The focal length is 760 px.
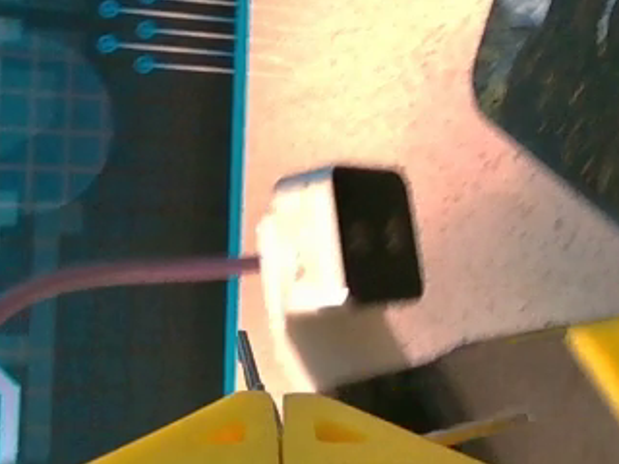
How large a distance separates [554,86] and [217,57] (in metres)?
0.636

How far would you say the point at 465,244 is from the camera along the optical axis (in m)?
0.364

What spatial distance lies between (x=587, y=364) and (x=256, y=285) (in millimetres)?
523

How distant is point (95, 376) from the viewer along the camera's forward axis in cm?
77.0

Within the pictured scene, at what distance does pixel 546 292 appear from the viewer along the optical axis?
1.019 feet

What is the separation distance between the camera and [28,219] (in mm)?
737

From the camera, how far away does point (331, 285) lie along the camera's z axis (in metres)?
0.213

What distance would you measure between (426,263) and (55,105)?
1.584 ft

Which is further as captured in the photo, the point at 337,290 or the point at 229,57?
the point at 229,57

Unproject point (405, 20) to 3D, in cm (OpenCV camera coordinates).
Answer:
(5.4, -11.9, 42.1)

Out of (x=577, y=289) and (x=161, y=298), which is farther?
(x=161, y=298)

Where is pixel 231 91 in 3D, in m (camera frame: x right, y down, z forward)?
(-0.084, -0.151, 0.801)

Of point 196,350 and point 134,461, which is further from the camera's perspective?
point 196,350

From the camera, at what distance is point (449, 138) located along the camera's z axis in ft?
1.237

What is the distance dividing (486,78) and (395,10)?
0.220 m

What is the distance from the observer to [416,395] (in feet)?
0.661

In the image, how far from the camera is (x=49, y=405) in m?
0.756
